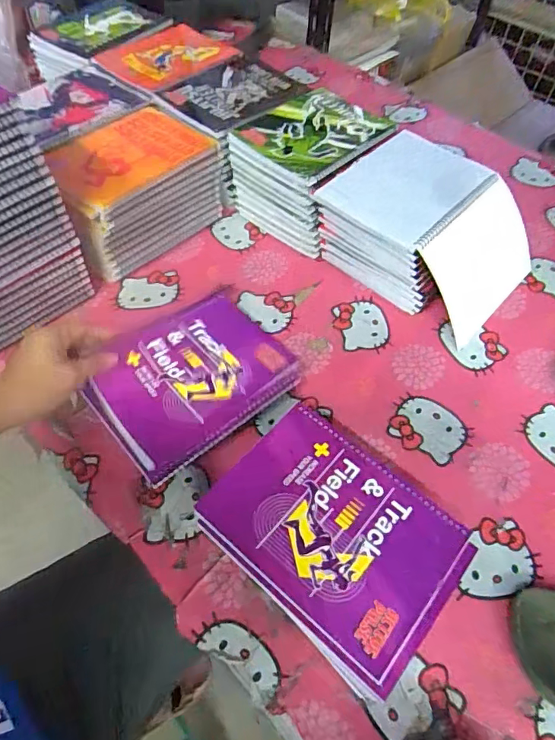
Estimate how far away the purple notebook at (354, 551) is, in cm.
42.6
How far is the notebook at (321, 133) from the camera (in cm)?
68.7
